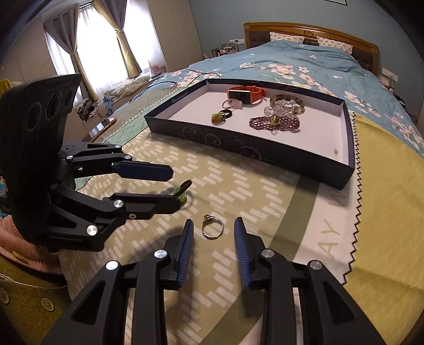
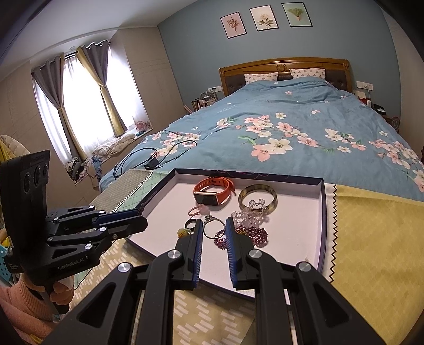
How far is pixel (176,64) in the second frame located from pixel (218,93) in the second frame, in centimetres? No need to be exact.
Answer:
About 102 centimetres
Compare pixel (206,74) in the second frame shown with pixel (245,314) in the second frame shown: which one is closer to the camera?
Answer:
Pixel (245,314) in the second frame shown
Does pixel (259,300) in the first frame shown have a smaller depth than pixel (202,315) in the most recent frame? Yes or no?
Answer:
Yes
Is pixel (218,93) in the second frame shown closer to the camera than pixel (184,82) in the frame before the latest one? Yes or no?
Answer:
No
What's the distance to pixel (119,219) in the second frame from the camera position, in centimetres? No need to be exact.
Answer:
About 16 centimetres
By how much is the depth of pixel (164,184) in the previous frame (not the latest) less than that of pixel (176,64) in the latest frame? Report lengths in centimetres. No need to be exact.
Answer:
210 centimetres
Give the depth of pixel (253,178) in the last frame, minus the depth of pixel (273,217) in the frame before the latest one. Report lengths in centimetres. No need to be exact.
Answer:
14 centimetres
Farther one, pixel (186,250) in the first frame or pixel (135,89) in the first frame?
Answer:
Pixel (135,89) in the first frame
